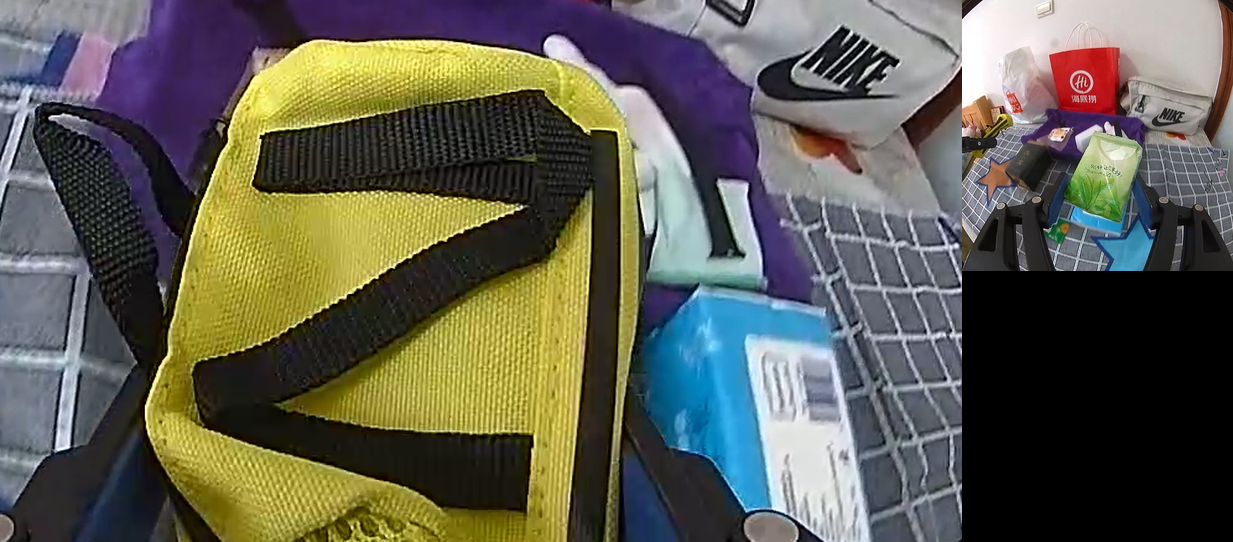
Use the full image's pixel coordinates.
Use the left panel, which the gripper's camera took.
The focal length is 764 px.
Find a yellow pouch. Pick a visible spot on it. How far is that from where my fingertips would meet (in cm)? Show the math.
Where the fingertips would meet: at (376, 385), depth ≈ 13.1 cm
Yellow pouch: at (402, 367), depth ≈ 10.2 cm
Ahead = object depth − fingertip depth = 10.2 − 13.1 = -2.9 cm
Right of the fingertips ≈ 0.4 cm
Down from the fingertips ≈ -1.0 cm
Total distance = √(ahead² + right² + down²) = √((-2.9)² + 0.4² + (-1.0)²) = 3.1 cm
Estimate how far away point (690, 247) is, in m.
0.36
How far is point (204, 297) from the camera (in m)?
0.11
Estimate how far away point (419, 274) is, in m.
0.11
